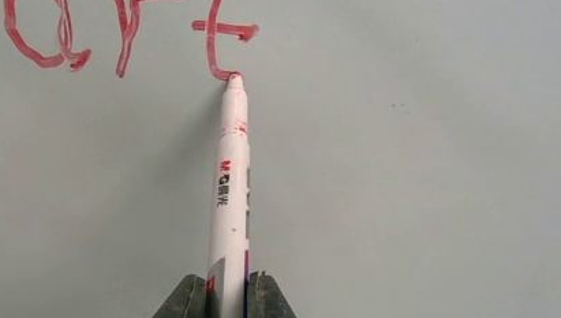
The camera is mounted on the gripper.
Q1. i need the depth for pixel (395, 85)
Give it in cm. Answer in JSON.
A1. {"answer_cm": 20.4}

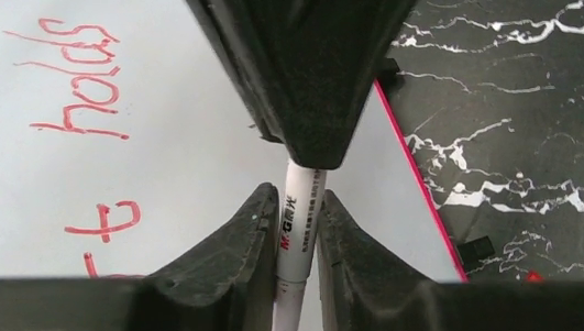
Q2. i need the depth for the marker at (295, 246)
Give it in cm. Answer in JSON.
A2. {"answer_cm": 12.6}

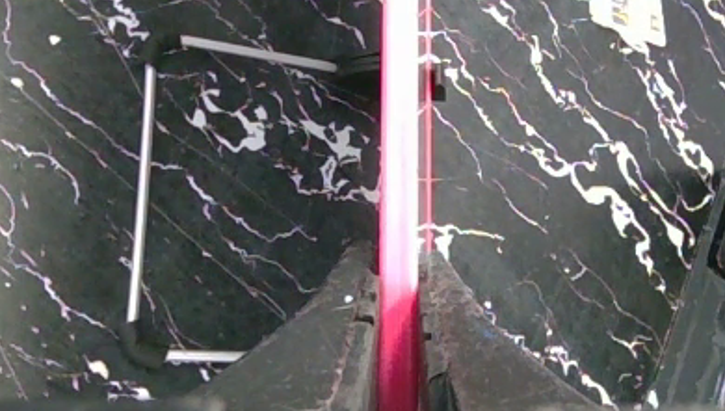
Q3. i need the depth for pixel (621, 125)
Give it in cm. Answer in JSON.
A3. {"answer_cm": 57.8}

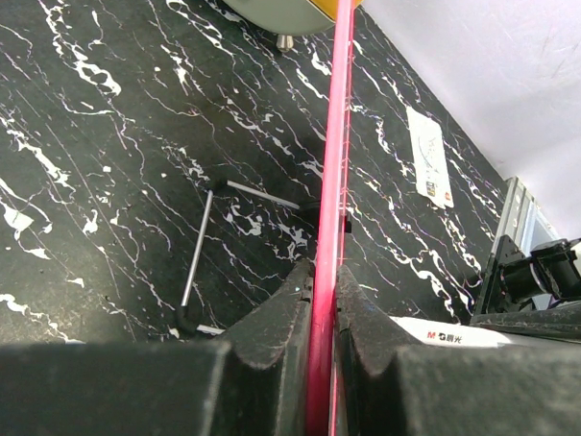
Q4. i need the depth for the thin grey rod at (198, 248)
Give it in cm. Answer in JSON.
A4. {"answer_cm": 39.0}

